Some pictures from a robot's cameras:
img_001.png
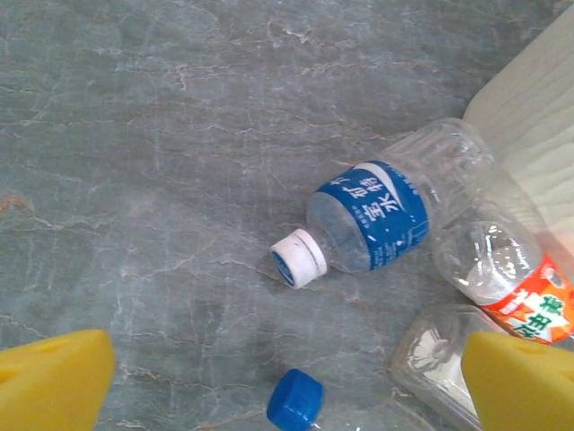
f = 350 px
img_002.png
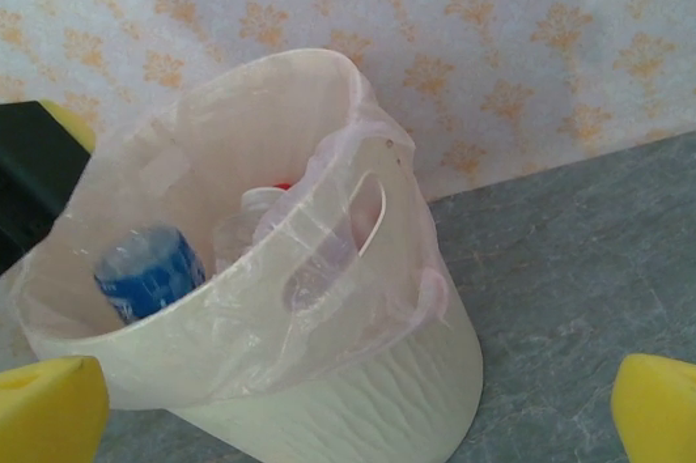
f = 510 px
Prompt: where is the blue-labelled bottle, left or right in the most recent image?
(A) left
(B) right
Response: A

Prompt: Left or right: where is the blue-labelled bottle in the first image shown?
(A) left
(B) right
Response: B

